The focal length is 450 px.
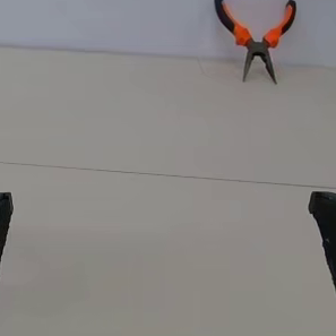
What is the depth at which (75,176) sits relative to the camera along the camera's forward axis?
31.9 centimetres

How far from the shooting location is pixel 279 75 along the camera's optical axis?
0.651 meters

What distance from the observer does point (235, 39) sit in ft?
2.093

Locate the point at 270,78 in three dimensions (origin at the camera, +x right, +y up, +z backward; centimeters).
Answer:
(13.8, 12.2, -62.8)

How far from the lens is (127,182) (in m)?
0.320

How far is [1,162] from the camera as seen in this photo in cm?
32.9

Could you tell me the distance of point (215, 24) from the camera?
26.92 inches

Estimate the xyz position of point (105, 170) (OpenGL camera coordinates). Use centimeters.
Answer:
(-4.7, -0.2, -33.4)

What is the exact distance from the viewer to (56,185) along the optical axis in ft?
1.003

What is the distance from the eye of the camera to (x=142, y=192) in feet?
1.011

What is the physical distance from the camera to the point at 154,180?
1.076ft

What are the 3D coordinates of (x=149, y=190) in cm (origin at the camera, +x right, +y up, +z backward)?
(-1.3, -1.6, -31.3)
